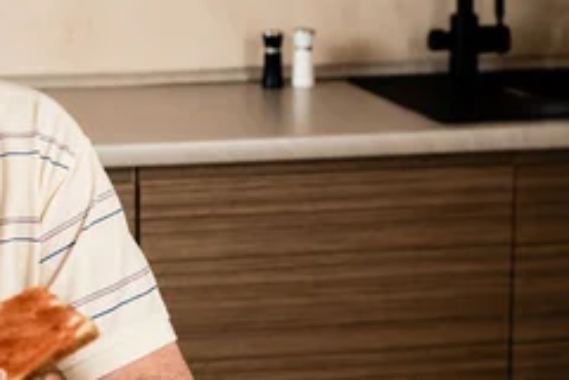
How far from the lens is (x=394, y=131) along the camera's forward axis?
3.22m

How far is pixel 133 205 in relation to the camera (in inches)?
124

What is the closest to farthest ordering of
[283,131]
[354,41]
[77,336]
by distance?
[77,336], [283,131], [354,41]

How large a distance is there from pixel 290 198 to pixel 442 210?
0.87 ft

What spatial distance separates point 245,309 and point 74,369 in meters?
1.08

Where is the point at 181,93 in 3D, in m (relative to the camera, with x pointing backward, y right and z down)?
(-3.64, -0.19, -0.18)

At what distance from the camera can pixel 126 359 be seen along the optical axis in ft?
7.11

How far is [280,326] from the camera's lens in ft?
10.6

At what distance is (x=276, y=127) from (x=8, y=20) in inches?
26.6

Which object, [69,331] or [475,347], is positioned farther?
[475,347]

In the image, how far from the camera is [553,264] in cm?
334

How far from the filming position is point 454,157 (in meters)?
3.27

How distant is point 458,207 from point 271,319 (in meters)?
0.37

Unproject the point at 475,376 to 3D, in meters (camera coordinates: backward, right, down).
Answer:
(-3.36, 0.33, 0.32)

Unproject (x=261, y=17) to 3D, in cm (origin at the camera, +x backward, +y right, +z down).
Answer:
(-379, -4, -34)

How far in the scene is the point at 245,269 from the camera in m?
3.22

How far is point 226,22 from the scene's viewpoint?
12.4ft

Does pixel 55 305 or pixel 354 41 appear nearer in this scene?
pixel 55 305

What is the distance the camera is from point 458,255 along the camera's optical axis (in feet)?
10.8

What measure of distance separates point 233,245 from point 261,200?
3.5 inches

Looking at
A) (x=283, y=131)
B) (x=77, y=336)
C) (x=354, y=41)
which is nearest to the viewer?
(x=77, y=336)

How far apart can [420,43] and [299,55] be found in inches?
12.6

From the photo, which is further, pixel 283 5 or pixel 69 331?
pixel 283 5
